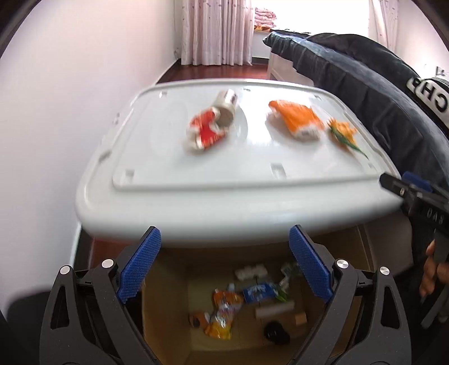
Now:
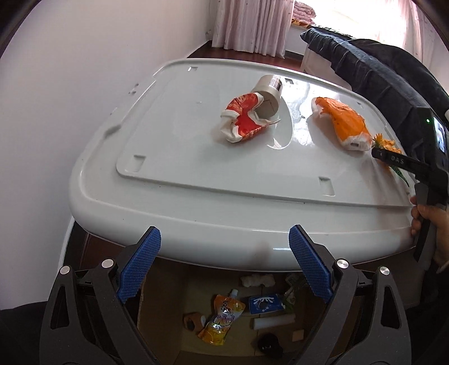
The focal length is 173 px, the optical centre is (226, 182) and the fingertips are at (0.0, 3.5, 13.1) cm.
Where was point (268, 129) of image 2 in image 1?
[227, 135]
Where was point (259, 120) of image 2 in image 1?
[219, 129]
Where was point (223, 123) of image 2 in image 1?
[189, 137]
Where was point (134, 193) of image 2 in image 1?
[129, 199]
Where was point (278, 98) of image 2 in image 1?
[232, 109]
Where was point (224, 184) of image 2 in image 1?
[195, 182]
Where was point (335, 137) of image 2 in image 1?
[287, 131]
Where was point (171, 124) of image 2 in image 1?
[150, 144]
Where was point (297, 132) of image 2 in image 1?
[252, 133]
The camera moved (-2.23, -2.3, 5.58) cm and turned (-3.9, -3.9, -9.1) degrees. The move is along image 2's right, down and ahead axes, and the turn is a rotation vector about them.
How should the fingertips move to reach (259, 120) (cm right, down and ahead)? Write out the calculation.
Same point in image 1: (219, 129)
Lens distortion: too large to triangulate
Depth ≈ 22.2 cm
Right of the camera ≈ 4.5 cm
Down from the camera ≈ -8.6 cm
From the fingertips = (right, down, depth) - fingertips = (4.5, -8.6, 22.2) - (0.0, 3.5, 13.1) = (4.5, -12.1, 9.1) cm
Would the fingertips close on that exact spot? no
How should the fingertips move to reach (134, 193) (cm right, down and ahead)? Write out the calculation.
Same point in image 1: (129, 199)
Lens distortion: too large to triangulate
Depth ≈ 16.1 cm
Right of the camera ≈ -9.5 cm
Down from the camera ≈ 1.0 cm
From the fingertips = (right, down, depth) - fingertips = (-9.5, 1.0, 16.1) - (0.0, 3.5, 13.1) = (-9.5, -2.5, 3.0) cm
Would the fingertips close on that exact spot? no
